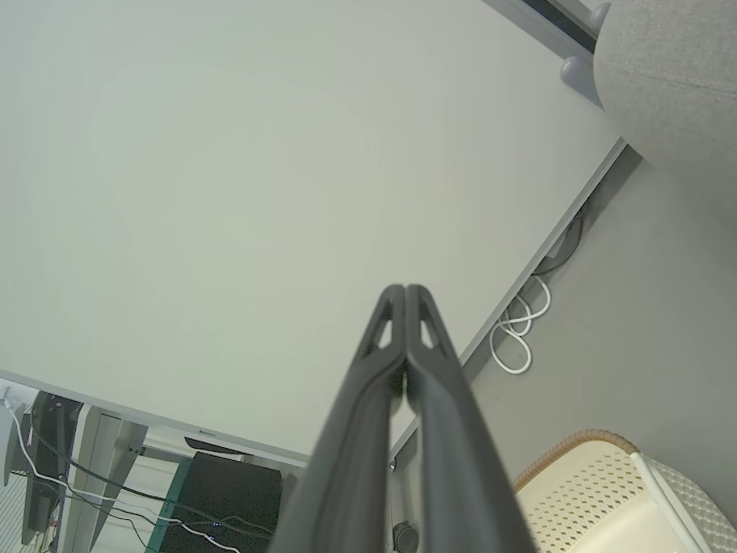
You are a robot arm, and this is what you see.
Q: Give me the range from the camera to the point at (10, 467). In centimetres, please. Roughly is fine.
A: The point at (10, 467) lies at roughly 90 centimetres from the camera.
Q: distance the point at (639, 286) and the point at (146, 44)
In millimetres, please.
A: As the crow flies, the point at (639, 286) to the point at (146, 44) is 790 millimetres.
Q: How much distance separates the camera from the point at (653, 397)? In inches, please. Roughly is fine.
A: The distance between the lens and the point at (653, 397) is 19 inches.
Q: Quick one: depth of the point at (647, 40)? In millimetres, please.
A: The camera sees the point at (647, 40) at a depth of 259 millimetres.
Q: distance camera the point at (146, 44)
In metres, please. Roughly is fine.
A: Relative to the camera, the point at (146, 44) sits at a depth of 0.55 metres.
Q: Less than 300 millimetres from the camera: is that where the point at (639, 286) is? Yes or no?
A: no
